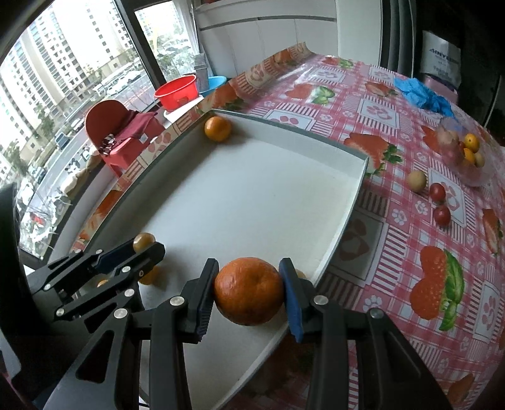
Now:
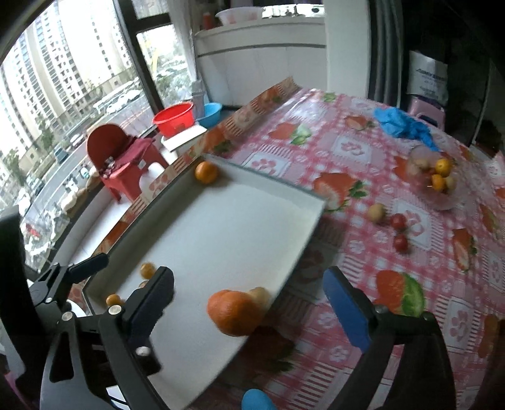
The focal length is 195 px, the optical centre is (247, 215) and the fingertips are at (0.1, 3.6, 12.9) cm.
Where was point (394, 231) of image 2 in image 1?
[433, 202]
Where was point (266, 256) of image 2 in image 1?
[299, 225]
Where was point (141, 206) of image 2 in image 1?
[138, 171]
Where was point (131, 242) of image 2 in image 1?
[126, 213]
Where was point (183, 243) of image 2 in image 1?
[191, 210]
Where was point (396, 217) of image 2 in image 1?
[436, 187]
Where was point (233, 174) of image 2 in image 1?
[251, 129]
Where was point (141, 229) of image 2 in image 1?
[139, 197]
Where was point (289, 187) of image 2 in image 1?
[322, 143]
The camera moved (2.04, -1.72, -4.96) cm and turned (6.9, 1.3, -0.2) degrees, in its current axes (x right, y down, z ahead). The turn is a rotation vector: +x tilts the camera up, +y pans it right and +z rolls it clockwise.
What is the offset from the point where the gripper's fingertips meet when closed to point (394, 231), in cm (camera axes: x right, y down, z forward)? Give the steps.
In image 1: (433, 202)
Lens distortion: too large to triangulate
Depth ~ 20.6 cm
Right of the camera ~ 19.7 cm
Down from the camera ~ 2.1 cm
Offset = (right, down, depth) - fingertips = (19.7, 2.1, 20.6) - (0.1, 3.6, 12.9) = (19.6, -1.5, 7.7) cm
If I closed now, would that point be between the fingertips? no
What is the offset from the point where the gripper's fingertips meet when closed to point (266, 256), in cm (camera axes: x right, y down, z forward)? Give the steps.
In image 1: (299, 225)
Lens distortion: small
Without the rotation = (299, 225) rotated by (-6.9, -1.3, 0.2) degrees = (295, 249)
Parallax in x = 295 - 266 = 29 px
Pixels from centre = 295 - 247 = 48 px
Depth = (focal length * move right - pixels from centre * move ahead) / parallax = (195 * 2.04 - 48 * (-4.96)) / 29 = (397.8 - (-238.08)) / 29 = 635.88 / 29 = 21.9 cm
Right of the camera = (x - centre x) * depth / focal length = (266 - 247) * 21.9 / 195 = 2.1 cm
Down from the camera = (y - centre y) * depth / focal length = (256 - 215) * 21.9 / 195 = 4.6 cm
Offset = (right, down, depth) - fingertips = (2.1, 4.6, 21.9) - (0.1, 3.6, 12.9) = (2.0, 1.0, 9.0) cm
If I closed now, would that point be between the fingertips? no
